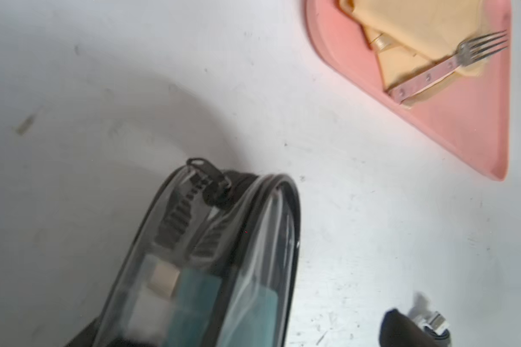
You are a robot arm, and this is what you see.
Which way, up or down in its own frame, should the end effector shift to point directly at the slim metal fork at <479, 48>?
Shift up.
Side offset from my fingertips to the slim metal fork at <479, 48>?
Around 26 centimetres right.
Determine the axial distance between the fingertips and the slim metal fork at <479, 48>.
Roughly 28 centimetres ahead of the tips.
